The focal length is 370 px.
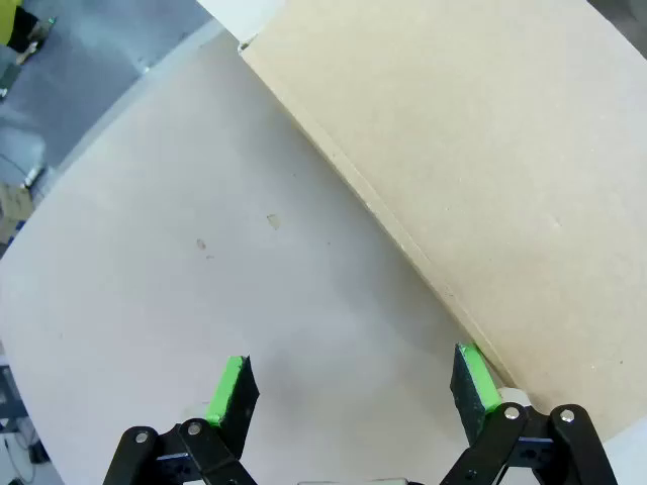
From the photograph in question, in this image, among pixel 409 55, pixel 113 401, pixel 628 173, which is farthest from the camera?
pixel 113 401

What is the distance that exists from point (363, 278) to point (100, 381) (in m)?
0.248

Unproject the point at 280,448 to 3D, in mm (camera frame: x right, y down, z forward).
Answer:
(-31, 143, 236)

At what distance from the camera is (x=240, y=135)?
27.3 centimetres

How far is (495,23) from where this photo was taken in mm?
115

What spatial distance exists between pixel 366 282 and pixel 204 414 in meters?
0.157

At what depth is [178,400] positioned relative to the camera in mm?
255

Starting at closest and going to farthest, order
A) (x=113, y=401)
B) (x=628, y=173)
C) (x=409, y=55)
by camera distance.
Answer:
(x=628, y=173) < (x=409, y=55) < (x=113, y=401)

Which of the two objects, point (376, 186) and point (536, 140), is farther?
point (376, 186)

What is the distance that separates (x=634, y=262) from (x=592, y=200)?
0.098ft

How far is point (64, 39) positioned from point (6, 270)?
2.304m

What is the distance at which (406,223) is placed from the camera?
0.452 ft

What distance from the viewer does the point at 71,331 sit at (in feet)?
0.932

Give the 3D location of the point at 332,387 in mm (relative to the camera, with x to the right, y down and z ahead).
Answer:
(6, 94, 236)

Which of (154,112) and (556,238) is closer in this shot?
(556,238)

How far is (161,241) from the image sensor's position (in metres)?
0.274

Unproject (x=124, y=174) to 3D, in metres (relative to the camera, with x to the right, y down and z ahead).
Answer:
(-0.177, -0.066, 0.291)

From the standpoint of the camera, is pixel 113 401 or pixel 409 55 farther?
pixel 113 401

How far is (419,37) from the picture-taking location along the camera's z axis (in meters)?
0.129

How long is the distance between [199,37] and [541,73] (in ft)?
5.576

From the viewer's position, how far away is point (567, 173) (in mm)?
111

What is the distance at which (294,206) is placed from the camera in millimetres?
257

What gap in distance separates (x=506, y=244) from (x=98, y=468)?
38.3cm
